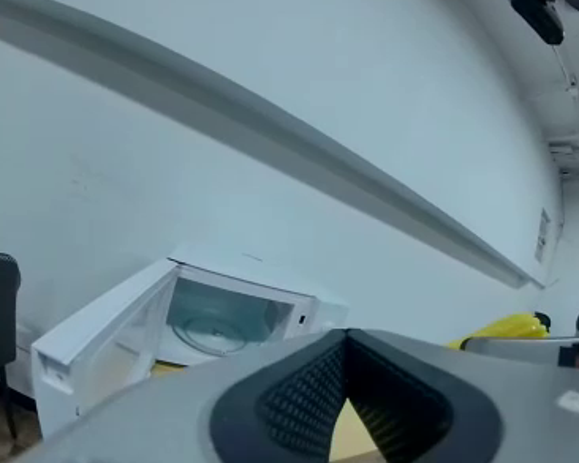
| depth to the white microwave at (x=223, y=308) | 825 mm |
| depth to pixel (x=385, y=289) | 1185 mm |
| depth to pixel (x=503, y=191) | 1302 mm |
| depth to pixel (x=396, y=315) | 1227 mm |
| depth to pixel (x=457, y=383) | 52 mm |
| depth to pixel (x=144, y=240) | 824 mm |
